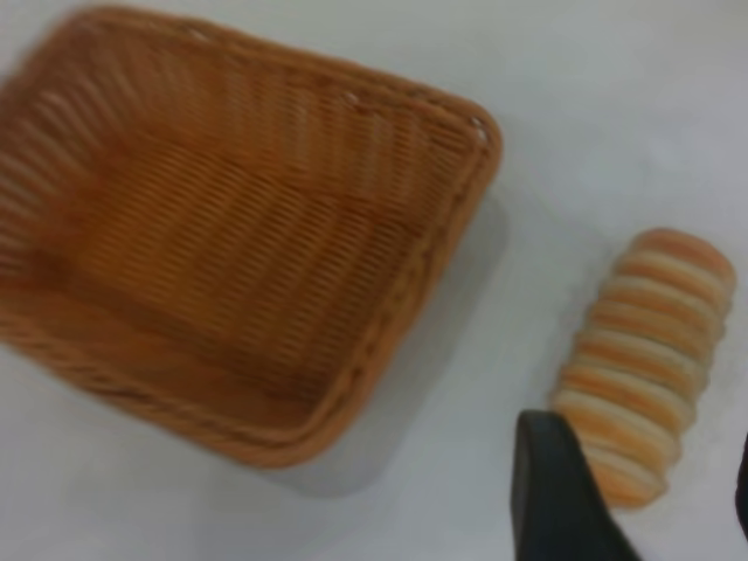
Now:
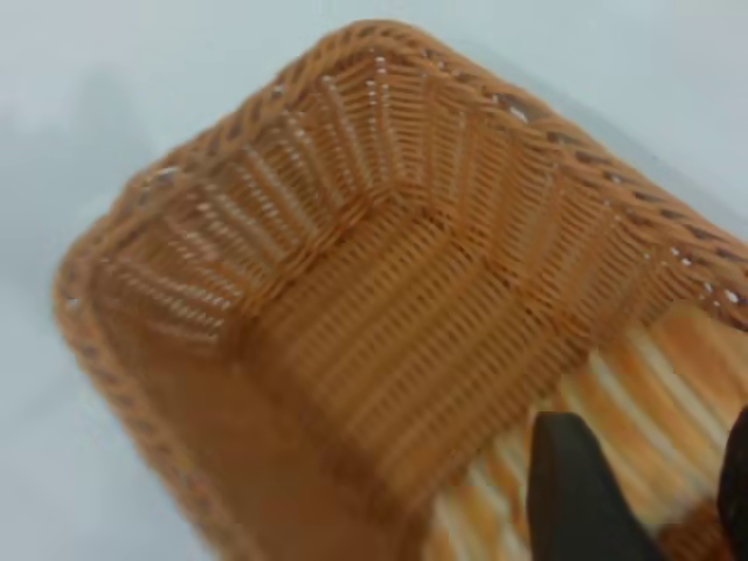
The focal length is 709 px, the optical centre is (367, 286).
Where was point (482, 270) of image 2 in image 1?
[222, 165]
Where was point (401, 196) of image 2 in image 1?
[148, 133]
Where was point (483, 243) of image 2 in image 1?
[216, 145]
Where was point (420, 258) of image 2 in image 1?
[175, 171]
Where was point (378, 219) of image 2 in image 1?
[136, 155]
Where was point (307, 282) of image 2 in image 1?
[93, 214]
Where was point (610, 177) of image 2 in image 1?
[260, 48]
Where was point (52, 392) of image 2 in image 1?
out of view
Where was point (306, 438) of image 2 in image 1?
[121, 315]
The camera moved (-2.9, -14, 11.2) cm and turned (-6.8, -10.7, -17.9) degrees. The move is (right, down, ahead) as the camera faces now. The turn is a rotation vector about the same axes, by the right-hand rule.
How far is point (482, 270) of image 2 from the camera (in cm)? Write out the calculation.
Same point in image 1: (222, 165)
Lens distortion: small
With the camera's turn undone = (222, 165) rotated by (6.8, 10.7, 17.9) degrees = (410, 61)
Disparity in y = 61 - 270 = -209 px
Pixels from centre = 61 - 286 = -225 px
Depth = (focal length * move down - pixels from centre * move ahead) / disparity = (709 * (-14) - (-225) * 11.2) / (-209) = (-9926 - (-2520)) / (-209) = -7406 / (-209) = 35.4 cm
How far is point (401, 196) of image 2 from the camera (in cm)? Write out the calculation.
Same point in image 1: (148, 133)
Lens distortion: small
With the camera's turn undone = (148, 133) rotated by (6.8, 10.7, 17.9) degrees = (349, 9)
Disparity in y = 9 - 196 = -187 px
Pixels from centre = 9 - 286 = -277 px
Depth = (focal length * move down - pixels from centre * move ahead) / disparity = (709 * (-14) - (-277) * 11.2) / (-187) = (-9926 - (-3102.4)) / (-187) = -6823.6 / (-187) = 36.5 cm
